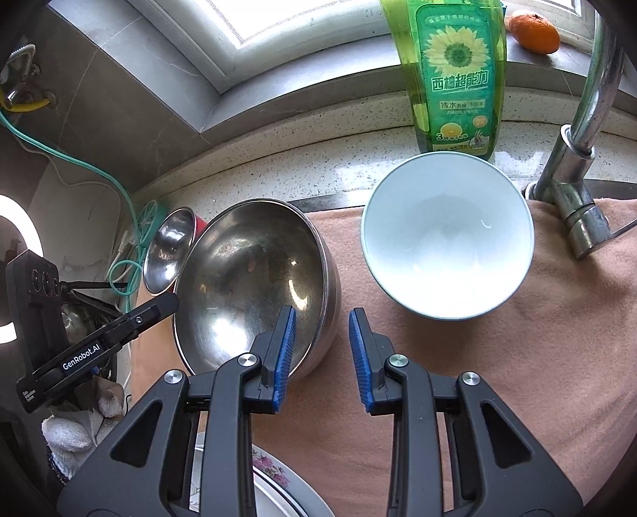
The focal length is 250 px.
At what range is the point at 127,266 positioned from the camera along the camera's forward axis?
41.4cm

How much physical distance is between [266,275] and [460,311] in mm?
136

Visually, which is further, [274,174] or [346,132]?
[274,174]

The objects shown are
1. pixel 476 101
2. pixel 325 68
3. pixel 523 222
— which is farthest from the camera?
pixel 325 68

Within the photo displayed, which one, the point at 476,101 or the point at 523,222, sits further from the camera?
the point at 476,101

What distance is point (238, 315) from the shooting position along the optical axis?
18.3cm

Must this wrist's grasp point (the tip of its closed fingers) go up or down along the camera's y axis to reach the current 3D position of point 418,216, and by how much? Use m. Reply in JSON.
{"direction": "up", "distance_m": 0.061}

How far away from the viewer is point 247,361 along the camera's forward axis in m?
0.076

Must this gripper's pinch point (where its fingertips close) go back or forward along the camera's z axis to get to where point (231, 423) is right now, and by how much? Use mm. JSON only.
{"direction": "back", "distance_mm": 80}

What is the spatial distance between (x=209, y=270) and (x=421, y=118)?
0.225 m

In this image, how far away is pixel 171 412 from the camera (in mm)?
48

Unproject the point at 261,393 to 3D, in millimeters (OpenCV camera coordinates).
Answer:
(-18, 45, 66)

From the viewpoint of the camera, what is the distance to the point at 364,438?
144 millimetres

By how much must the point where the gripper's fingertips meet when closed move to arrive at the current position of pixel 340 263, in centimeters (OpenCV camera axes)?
(1.6, -2.6, 7.6)

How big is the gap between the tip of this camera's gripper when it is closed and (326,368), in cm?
7.3

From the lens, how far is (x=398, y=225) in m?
0.158

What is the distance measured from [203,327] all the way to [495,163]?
1.073ft

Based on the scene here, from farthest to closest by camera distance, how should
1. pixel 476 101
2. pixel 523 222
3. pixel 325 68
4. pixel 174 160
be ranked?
pixel 174 160 → pixel 325 68 → pixel 476 101 → pixel 523 222

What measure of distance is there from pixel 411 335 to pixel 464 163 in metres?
0.125

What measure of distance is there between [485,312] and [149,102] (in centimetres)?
43.3

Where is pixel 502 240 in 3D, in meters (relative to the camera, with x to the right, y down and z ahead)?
(0.113, -0.007, 0.122)

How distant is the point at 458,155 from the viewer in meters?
0.133

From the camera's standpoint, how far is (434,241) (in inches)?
6.38

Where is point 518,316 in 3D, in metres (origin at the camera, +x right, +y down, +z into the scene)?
(0.144, 0.047, 0.129)

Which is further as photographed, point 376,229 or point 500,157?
point 500,157

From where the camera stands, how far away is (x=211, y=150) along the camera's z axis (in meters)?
0.349
